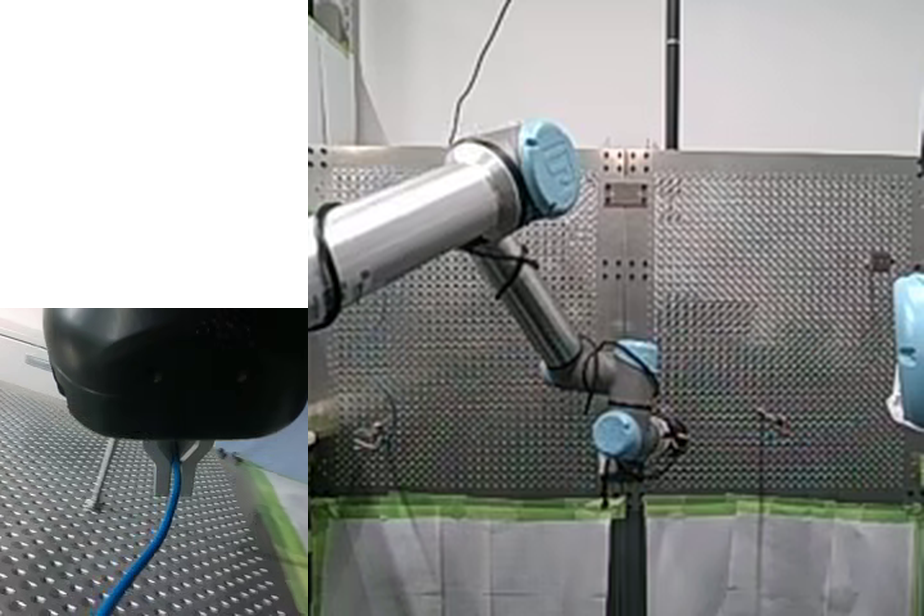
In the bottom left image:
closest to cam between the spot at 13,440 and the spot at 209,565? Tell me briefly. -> Going with the spot at 209,565.
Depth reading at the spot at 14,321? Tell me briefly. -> Close to 136.8 centimeters.
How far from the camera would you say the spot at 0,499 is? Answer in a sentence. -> Its depth is about 33.5 centimeters.
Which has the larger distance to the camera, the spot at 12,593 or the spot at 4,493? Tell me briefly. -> The spot at 4,493, by depth.
